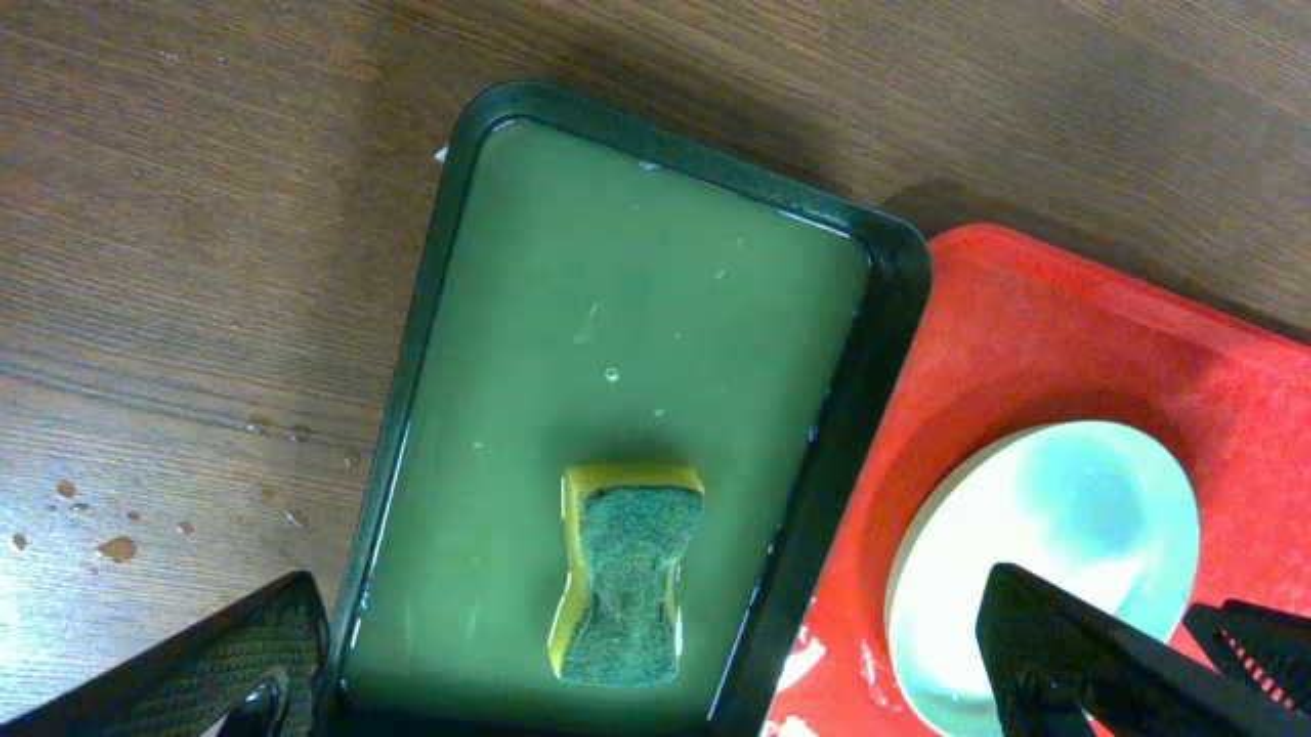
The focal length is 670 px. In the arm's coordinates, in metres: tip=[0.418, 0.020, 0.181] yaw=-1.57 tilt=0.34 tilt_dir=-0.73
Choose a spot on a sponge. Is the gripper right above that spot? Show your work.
Sponge: pixel (636, 504)
Going straight down, the gripper lands at: (551, 361)
Gap right in the image ≈ 0.030 m
Gap up in the image ≈ -0.055 m
Image right, in the arm's axes = (cos(yaw), sin(yaw)) = (cos(-1.57), sin(-1.57)) = (0.001, -1.000)
Image up, in the arm's axes = (-sin(yaw), cos(yaw)) = (1.000, 0.001)
Move = gap right × image right + gap up × image up = 0.030 × (0.001, -1.000) + (-0.055) × (1.000, 0.001) = (-0.055, -0.030) m
Target = tip + move = (0.418, 0.020) + (-0.055, -0.030) = (0.363, -0.010) m
Distance to move = √((-0.055)² + (-0.030)²) = 0.063 m
Lined up (within 0.02 m)? 0.063 ≥ 0.02, so no
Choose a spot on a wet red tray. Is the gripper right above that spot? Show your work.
Wet red tray: pixel (1053, 340)
Going straight down, the gripper lands at: (551, 361)
Gap right in the image ≈ 0.250 m
Gap up in the image ≈ 0.001 m
Image right, in the arm's axes = (cos(yaw), sin(yaw)) = (cos(-1.57), sin(-1.57)) = (0.001, -1.000)
Image up, in the arm's axes = (-sin(yaw), cos(yaw)) = (1.000, 0.001)
Move = gap right × image right + gap up × image up = 0.250 × (0.001, -1.000) + 0.001 × (1.000, 0.001) = (0.001, -0.250) m
Target = tip + move = (0.418, 0.020) + (0.001, -0.250) = (0.419, -0.230) m
Distance to move = √(0.001² + (-0.250)²) = 0.250 m
Lined up (within 0.02 m)? 0.250 ≥ 0.02, so no
